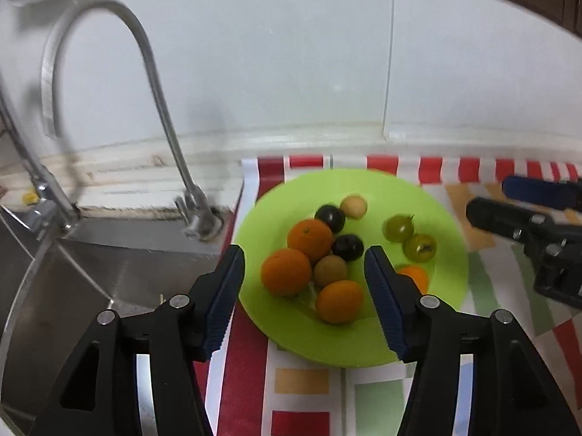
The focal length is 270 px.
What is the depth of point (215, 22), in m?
0.230
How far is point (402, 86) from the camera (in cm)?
28.1
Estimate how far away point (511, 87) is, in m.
0.266
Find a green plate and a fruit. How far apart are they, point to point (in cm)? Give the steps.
Green plate: at (289, 321), depth ≈ 18.3 cm
Fruit: at (286, 271), depth ≈ 19.1 cm
Difference in the image plane ≈ 3.9 cm
Depth difference = 19.1 − 18.3 = 0.8 cm
Distance = √(difference in the image plane² + depth difference²) = √(3.9² + 0.8²) = 4.0 cm
